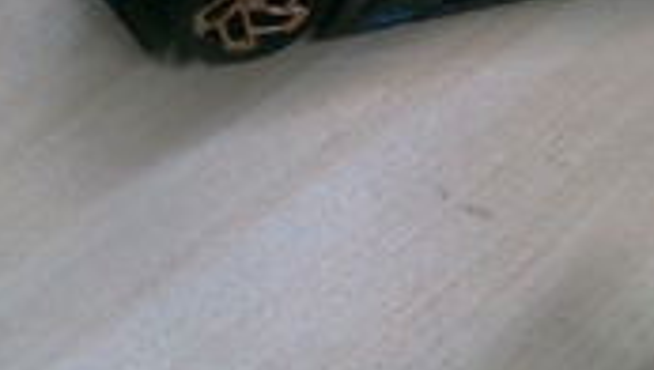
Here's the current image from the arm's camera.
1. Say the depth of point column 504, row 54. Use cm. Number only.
13.0
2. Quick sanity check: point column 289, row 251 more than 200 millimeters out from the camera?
No.
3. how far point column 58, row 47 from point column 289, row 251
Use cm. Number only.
4.7
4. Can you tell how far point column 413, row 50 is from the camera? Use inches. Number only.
5.0
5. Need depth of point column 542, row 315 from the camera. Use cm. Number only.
10.9
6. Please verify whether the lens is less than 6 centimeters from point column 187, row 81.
No.
